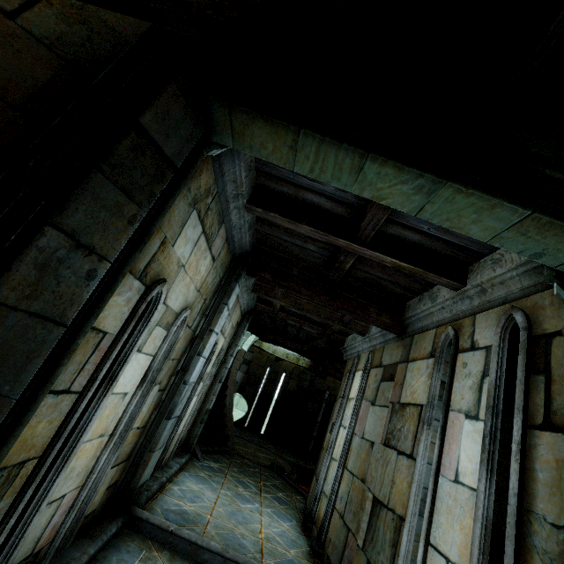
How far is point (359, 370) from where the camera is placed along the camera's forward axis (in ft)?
21.5

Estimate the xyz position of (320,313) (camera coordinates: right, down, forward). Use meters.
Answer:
(0.90, 0.73, 6.60)

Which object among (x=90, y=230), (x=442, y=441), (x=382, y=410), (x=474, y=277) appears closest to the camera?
(x=90, y=230)

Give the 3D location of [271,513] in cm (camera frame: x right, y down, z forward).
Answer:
(-21, 486, 593)

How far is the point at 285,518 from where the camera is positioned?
5.95 m

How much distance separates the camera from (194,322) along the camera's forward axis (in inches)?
159

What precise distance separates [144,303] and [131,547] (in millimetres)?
3139

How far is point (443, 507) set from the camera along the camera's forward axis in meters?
2.67

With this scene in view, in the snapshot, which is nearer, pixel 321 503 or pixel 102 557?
pixel 102 557

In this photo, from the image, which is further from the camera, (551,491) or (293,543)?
(293,543)

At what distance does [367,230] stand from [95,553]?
450 centimetres

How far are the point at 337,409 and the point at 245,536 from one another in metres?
3.30

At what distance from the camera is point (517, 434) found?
2.19 m

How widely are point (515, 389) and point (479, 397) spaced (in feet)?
1.04

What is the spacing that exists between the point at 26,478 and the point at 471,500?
339 centimetres

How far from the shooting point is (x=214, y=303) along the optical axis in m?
4.52

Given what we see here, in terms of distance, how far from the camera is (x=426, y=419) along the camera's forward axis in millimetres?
3355

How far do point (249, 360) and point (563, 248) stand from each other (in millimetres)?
15451

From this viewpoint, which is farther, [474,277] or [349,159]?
[474,277]

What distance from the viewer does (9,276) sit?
3.90 feet

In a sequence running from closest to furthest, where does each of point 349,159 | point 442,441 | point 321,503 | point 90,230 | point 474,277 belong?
1. point 90,230
2. point 349,159
3. point 442,441
4. point 474,277
5. point 321,503

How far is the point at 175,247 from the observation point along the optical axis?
261 centimetres

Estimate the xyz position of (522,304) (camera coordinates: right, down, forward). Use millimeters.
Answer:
(2295, 215, 2695)
